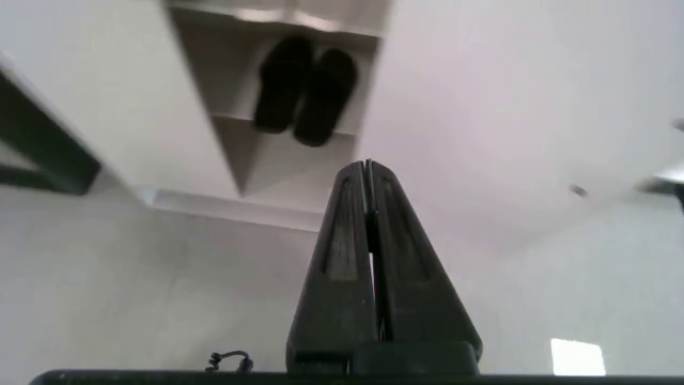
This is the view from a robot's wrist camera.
More than 0.7 metres between the camera and the point at (95, 30)? Write 1 for yes and 0 for no. Answer: 0
Who's closer to the camera, the point at (28, 30) or the point at (113, 137)? Answer: In this photo, of the point at (28, 30) and the point at (113, 137), the one closer to the camera is the point at (28, 30).
What's the depth of the point at (246, 132) in this frame? Answer: The point at (246, 132) appears at a camera distance of 0.946 metres.
Which one is more in the foreground, the point at (94, 70) or the point at (325, 48)? Answer: In this photo, of the point at (94, 70) and the point at (325, 48), the one closer to the camera is the point at (94, 70).
What distance separates the point at (67, 71) from the camera? Answer: The distance between the lens and the point at (67, 71) is 0.535 metres.
What's the spatial distance between the point at (67, 71) and the point at (28, 30)? Answer: The real-world distance between the point at (67, 71) and the point at (28, 30) is approximately 0.072 metres.
